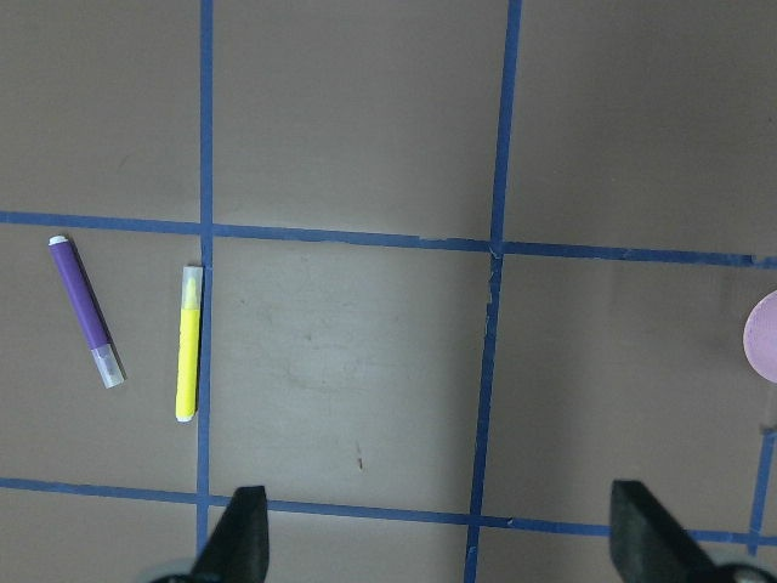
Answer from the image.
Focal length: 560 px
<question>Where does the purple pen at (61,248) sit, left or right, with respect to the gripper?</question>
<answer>left</answer>
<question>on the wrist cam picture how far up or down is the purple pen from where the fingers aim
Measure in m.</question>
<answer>up by 0.060</answer>
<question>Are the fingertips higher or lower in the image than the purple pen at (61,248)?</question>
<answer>lower</answer>
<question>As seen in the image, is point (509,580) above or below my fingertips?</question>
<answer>below</answer>
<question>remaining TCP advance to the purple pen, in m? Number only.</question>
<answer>0.313</answer>
